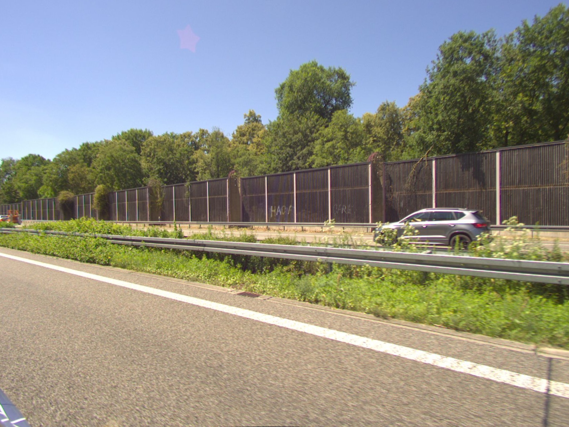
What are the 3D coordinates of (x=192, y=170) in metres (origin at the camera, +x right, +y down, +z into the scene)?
(-17.93, -8.05, 68.65)

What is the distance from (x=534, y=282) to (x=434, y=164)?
21765mm

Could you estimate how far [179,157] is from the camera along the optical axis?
6827 centimetres

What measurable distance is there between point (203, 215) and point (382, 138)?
2473cm

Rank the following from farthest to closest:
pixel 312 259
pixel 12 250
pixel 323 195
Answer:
pixel 323 195
pixel 12 250
pixel 312 259

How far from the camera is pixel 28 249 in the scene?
50.9ft

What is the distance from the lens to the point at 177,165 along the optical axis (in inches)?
2678

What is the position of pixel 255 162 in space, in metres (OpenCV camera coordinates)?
(-3.49, -6.05, 43.01)

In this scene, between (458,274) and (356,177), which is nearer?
(458,274)

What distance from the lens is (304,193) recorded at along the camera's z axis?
32.2 metres

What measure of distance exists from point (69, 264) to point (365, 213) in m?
21.4

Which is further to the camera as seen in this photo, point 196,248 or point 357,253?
point 196,248

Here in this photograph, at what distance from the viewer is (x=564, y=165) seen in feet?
67.1

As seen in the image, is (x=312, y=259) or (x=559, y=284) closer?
(x=559, y=284)

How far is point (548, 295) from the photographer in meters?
5.34

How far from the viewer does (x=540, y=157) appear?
21.3m

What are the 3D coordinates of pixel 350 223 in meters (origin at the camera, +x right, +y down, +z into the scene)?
(5.28, 0.80, 28.96)

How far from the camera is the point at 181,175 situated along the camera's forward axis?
69137 mm

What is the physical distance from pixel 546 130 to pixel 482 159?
3.77 m

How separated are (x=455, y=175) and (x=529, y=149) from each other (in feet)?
14.4

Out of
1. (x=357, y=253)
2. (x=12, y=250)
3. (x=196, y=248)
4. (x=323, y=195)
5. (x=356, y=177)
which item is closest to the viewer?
(x=357, y=253)

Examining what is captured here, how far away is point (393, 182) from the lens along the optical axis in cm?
2794

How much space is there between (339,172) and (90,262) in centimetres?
2165
